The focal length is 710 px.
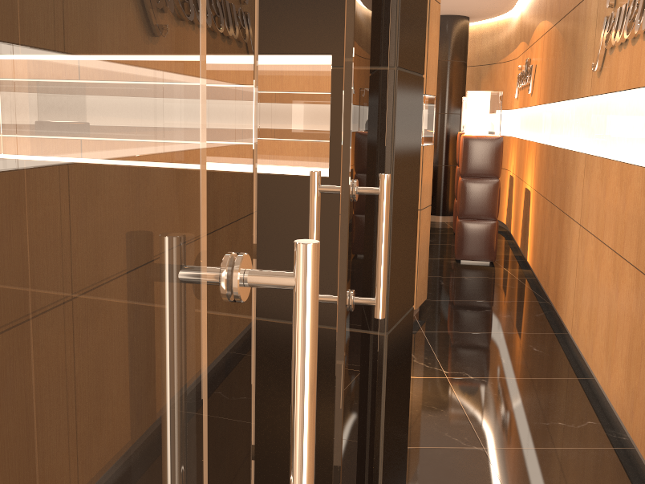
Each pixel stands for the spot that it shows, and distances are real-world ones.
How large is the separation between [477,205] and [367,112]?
21.9 ft

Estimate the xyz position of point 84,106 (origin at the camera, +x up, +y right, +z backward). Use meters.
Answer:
(0.07, -0.12, -0.38)

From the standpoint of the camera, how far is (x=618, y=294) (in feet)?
12.8

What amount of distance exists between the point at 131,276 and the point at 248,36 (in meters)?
0.31

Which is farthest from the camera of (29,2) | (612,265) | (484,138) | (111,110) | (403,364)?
(484,138)

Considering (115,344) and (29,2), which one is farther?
(115,344)

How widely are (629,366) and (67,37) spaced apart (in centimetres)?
377

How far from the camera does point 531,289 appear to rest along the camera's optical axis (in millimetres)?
7105

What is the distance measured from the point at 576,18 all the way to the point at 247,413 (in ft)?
18.6

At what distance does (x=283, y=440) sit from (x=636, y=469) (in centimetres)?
190

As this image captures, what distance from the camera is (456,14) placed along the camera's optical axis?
11.0 m

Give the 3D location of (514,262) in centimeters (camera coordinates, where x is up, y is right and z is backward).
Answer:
(-24, 231, -848)

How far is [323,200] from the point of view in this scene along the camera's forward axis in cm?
240

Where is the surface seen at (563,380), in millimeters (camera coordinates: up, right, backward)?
(-902, 1576, -4608)

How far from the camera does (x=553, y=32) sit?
268 inches

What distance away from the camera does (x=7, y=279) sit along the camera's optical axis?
320 mm

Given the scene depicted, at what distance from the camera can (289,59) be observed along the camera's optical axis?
7.77 ft

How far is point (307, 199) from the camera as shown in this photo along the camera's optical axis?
7.94 ft

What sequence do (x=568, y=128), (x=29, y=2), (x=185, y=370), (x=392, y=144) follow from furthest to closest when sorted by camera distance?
(x=568, y=128) → (x=392, y=144) → (x=185, y=370) → (x=29, y=2)

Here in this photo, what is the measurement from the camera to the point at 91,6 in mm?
378

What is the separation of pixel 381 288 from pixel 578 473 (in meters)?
2.36

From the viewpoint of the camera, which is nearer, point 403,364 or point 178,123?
point 178,123

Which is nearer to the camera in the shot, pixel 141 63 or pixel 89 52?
pixel 89 52
